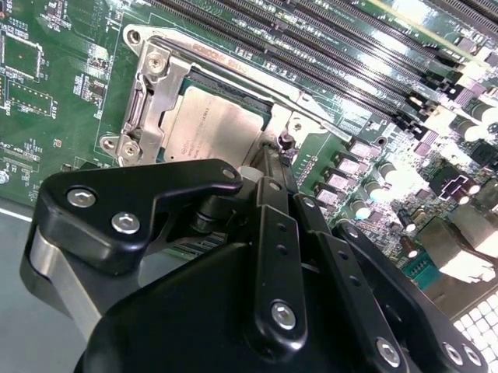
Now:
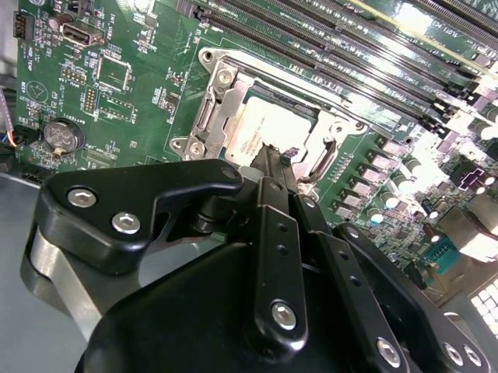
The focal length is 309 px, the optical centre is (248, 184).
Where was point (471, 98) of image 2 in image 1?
[452, 91]
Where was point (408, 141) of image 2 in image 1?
[381, 141]
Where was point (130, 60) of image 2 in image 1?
[40, 39]
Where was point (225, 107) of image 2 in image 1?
[159, 99]
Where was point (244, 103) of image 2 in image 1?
[181, 95]
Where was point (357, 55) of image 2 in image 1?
[317, 37]
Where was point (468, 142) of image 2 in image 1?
[451, 144]
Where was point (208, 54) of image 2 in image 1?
[134, 33]
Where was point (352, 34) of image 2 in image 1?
[309, 10]
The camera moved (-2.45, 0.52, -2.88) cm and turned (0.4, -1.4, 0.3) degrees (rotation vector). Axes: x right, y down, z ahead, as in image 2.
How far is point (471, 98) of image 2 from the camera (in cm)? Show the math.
Match in image 1: (452, 91)
Lens distortion: small
Without the rotation = (452, 91) rotated by (-0.4, 1.4, -0.3) degrees = (462, 91)
Parallax in x = 462 - 471 = -9 px, too small to triangulate
Depth by eye: about 15.4 cm
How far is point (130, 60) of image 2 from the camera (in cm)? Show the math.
Match in image 1: (40, 39)
Lens distortion: small
Without the rotation = (40, 39) rotated by (-0.4, 1.4, -0.3) degrees = (51, 45)
Parallax in x = 51 - 130 = -79 px
Pixels from centre = 51 - 248 = -197 px
Depth = (focal length * move right - pixels from centre * move ahead) / parallax = (309 * (-2.45) - (-197) * (-2.88)) / (-79) = (-757.05 - 567.36) / (-79) = -1324.41 / (-79) = 16.8 cm
